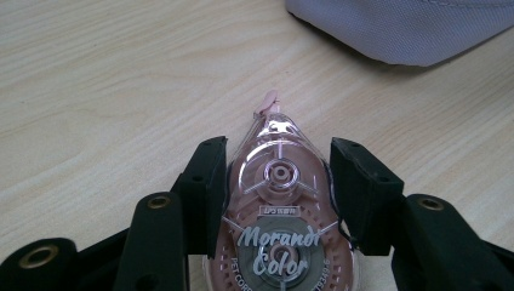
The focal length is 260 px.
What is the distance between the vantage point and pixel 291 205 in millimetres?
83

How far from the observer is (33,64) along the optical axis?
14.6 cm

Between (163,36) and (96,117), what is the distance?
6.2cm

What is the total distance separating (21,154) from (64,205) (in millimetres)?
37

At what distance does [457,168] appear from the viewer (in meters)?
0.12

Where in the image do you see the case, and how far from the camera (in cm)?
(405, 29), 13.1 cm

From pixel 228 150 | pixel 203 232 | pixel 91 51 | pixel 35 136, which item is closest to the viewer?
pixel 203 232

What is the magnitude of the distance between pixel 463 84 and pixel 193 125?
0.470 feet

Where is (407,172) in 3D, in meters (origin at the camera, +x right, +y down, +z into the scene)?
(0.067, 0.012, 0.116)

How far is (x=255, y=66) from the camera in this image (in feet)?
0.47

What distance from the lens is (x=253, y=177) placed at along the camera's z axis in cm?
8.9

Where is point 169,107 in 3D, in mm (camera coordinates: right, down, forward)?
(-44, -19, 132)

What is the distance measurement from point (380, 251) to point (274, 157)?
0.04m

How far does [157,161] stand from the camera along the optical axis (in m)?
0.12

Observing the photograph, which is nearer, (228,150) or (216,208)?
(216,208)

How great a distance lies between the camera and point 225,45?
0.15 meters

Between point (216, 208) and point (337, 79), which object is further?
point (337, 79)

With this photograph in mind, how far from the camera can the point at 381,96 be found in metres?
0.14

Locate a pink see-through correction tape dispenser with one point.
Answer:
[279,223]
